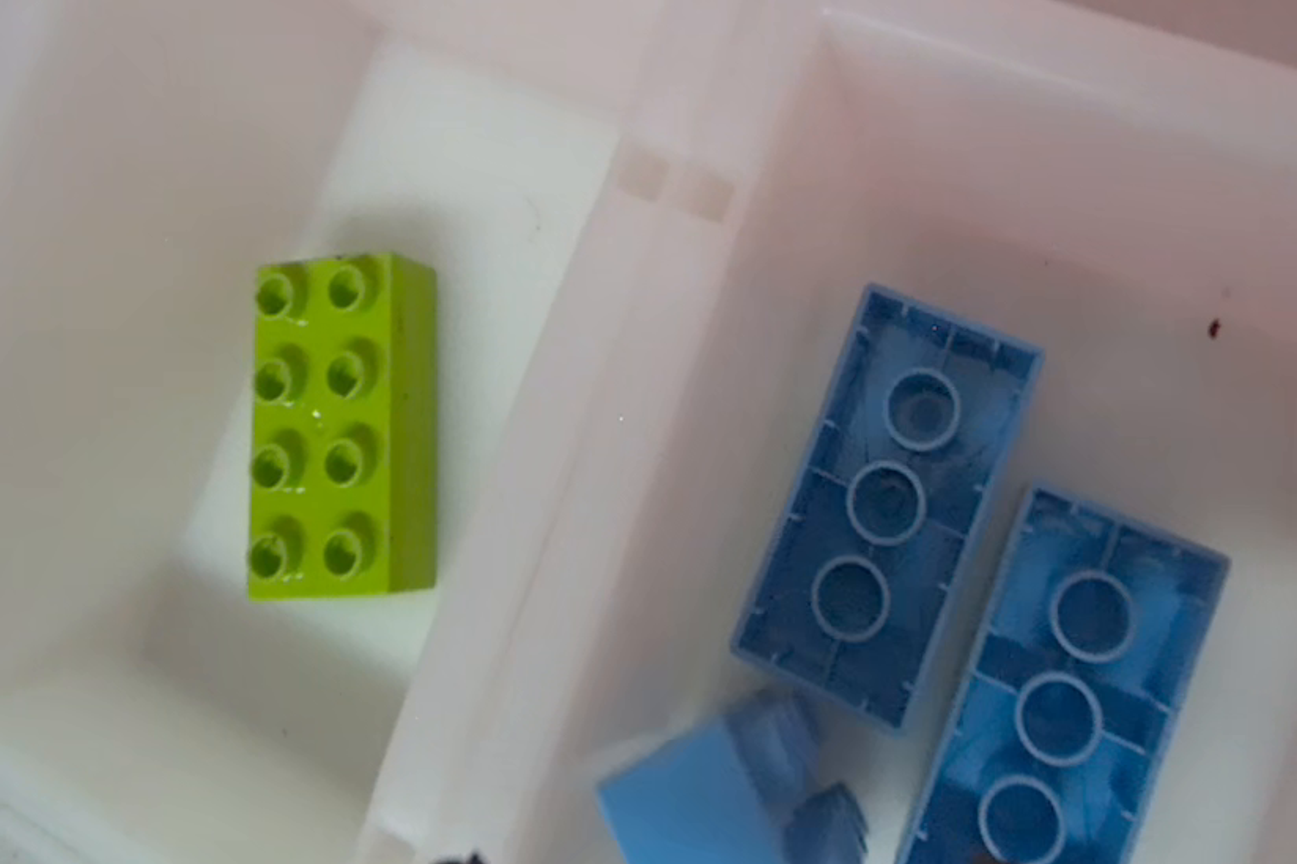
which direction does the lime green lego at (343,313) need to be dragged to reach the blue lego at (1108,589), right or left? Answer: Right.
Image-space vertical direction of the lime green lego at (343,313) relative to the blue lego at (1108,589): up or down? Answer: Up.
Does the lime green lego at (343,313) have a width larger than 5.6 centimeters? Answer yes or no. Answer: No.
